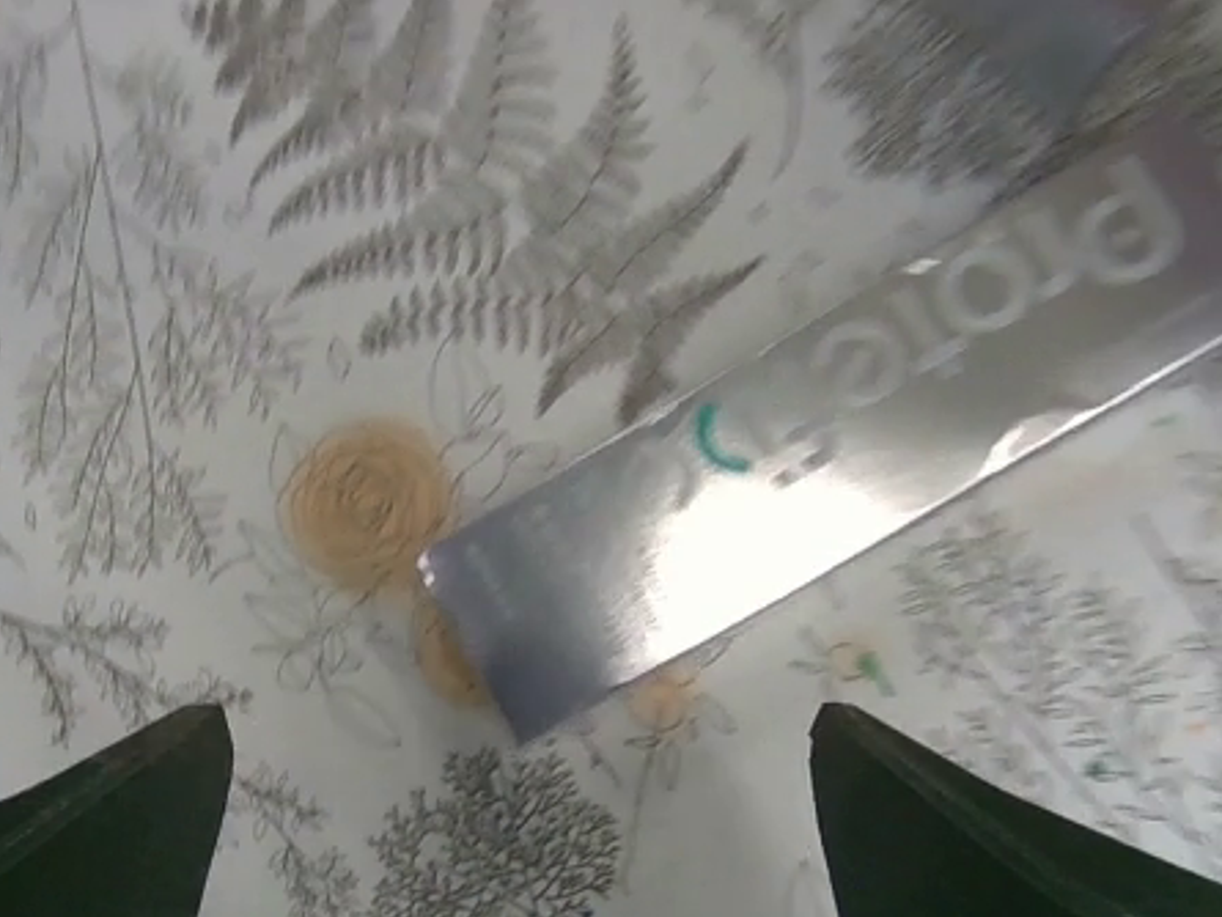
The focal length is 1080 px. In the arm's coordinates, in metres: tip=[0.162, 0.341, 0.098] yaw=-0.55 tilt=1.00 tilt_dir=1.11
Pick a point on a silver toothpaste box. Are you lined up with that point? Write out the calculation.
Silver toothpaste box: pixel (1124, 267)
Going straight down, the gripper lands at: (557, 730)
Gap right in the image ≈ 0.105 m
Gap up in the image ≈ 0.085 m
Image right, in the arm's axes = (cos(yaw), sin(yaw)) = (cos(-0.55), sin(-0.55)) = (0.853, -0.523)
Image up, in the arm's axes = (-sin(yaw), cos(yaw)) = (0.523, 0.853)
Move = gap right · image right + gap up · image up = 0.105 · (0.853, -0.523) + 0.085 · (0.523, 0.853) = (0.134, 0.018) m
New position = tip + move = (0.162, 0.341) + (0.134, 0.018) = (0.296, 0.359) m
Length of the move = √(0.134² + 0.018²) = 0.135 m
Lined up (within 0.02 m)? 0.135 ≥ 0.02, so no
